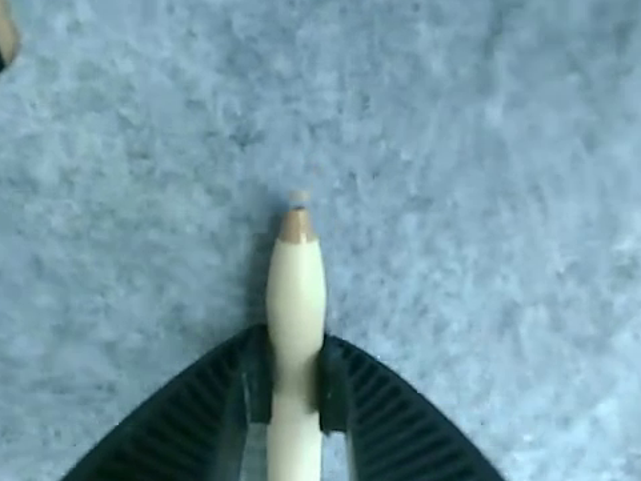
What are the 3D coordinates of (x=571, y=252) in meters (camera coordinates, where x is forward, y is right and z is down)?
(0.110, 0.046, 0.002)

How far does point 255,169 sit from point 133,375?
2.01 inches

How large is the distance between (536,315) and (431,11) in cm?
6.0

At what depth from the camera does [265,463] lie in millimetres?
128

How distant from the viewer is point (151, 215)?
110mm

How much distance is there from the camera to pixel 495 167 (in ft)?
0.343

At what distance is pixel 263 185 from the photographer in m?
0.107

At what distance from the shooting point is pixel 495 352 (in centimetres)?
11.9

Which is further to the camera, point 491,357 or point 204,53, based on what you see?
point 491,357

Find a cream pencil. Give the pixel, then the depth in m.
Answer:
(295, 280), 0.108 m

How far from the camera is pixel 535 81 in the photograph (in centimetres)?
9.9

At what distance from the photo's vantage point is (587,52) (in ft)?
0.319

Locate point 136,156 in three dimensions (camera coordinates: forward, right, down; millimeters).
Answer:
(106, -32, -15)

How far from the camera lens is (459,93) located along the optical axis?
10.0cm

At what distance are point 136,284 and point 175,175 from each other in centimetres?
2.4

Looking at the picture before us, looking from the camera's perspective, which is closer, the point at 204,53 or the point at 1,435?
the point at 204,53

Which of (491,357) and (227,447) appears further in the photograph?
(491,357)
